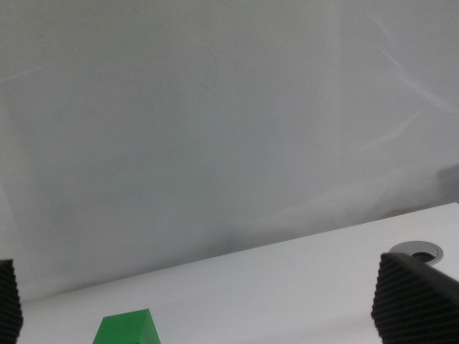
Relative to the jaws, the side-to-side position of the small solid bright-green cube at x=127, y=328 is 0.059 m to the left.
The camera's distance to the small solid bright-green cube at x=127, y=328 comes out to 0.415 m.
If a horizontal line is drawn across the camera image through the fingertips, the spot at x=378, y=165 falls above it.
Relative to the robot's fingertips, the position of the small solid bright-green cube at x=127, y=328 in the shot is lower.
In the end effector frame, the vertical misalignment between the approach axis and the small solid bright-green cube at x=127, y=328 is 0.210 m down.
